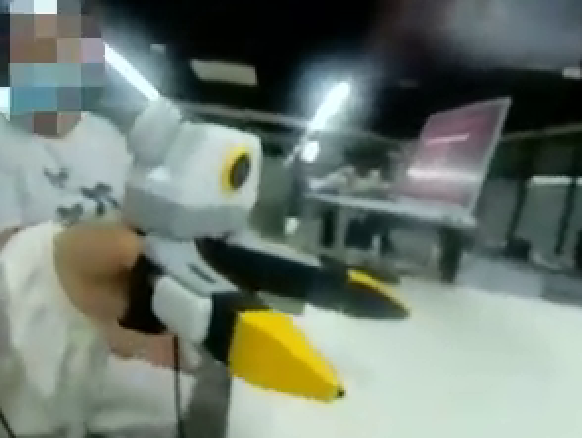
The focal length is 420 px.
Operator: Please tell me the depth of the point at column 347, row 306 as seen from the camera. Answer in mm. Format: JSON
Robot: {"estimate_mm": 278}
Operator: Compute the depth of the point at column 315, row 268 in camera coordinates. Answer in mm. Format: JSON
Robot: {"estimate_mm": 282}
Operator: How much more depth does the point at column 402, row 339 have than the point at column 383, row 365? Answer in mm. Format: JSON
Robot: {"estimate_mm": 72}
Operator: With the point at column 511, row 371 as zero, what's the depth of the point at column 428, row 292? Answer in mm. Format: JSON
Robot: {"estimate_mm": 359}
Operator: Distance between the point at column 428, row 292 and the point at column 402, row 339 please
Answer in mm. Format: JSON
Robot: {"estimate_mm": 324}
Operator: Please tell me the depth of the point at column 290, row 302 as seen from the camera. Answer in mm. Format: JSON
Robot: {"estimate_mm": 287}
Operator: Based on this photo, what's the distance between the point at column 383, row 365 and the point at column 347, row 306? Answer in mm. Format: JSON
Robot: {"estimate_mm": 61}
